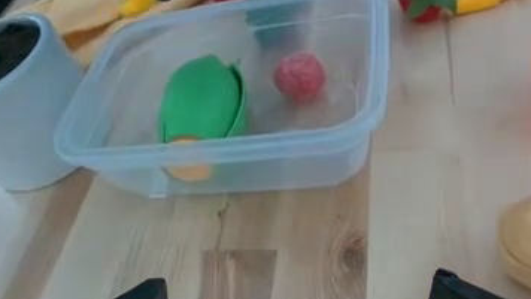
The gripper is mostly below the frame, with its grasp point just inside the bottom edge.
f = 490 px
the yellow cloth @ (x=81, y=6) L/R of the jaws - left
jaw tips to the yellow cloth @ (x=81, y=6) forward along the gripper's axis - 37.5 cm
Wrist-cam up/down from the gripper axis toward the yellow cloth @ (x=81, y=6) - up
